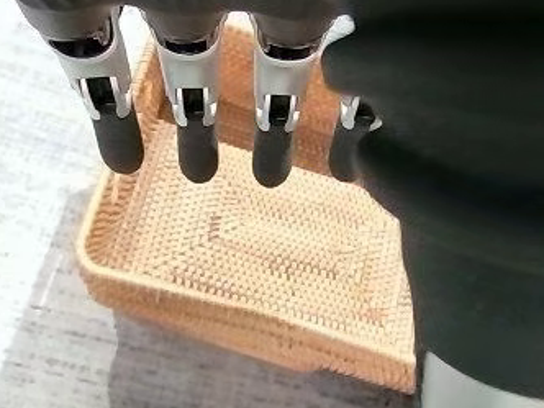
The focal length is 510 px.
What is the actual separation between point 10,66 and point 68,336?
0.384 metres

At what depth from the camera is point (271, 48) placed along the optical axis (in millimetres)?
139

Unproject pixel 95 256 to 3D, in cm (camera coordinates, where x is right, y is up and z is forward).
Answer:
(-16.2, -4.7, 45.2)

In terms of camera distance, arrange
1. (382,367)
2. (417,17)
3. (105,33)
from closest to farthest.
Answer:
1. (417,17)
2. (105,33)
3. (382,367)

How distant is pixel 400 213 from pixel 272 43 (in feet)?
0.274

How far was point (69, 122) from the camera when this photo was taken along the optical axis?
68.6cm

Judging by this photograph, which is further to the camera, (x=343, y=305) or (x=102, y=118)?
(x=343, y=305)

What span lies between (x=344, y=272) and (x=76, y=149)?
1.261 ft

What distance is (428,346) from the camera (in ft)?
0.229

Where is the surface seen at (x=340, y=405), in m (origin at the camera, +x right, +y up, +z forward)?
(0.084, -0.248, 0.607)

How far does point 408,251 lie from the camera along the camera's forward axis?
0.228 feet

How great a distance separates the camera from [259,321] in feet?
1.422

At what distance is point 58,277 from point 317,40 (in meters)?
0.545

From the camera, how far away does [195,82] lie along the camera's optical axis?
0.538ft

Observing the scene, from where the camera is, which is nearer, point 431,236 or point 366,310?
point 431,236

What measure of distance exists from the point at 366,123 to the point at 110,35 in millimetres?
66

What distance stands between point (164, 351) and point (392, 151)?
0.568m

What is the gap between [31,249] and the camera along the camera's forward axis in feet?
1.961

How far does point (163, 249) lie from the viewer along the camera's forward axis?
52.1 cm

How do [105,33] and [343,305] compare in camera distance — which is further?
[343,305]

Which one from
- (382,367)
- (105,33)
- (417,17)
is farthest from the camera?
(382,367)

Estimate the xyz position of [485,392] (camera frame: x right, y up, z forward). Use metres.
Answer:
(0.027, -0.024, 0.064)

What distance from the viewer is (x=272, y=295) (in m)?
0.529
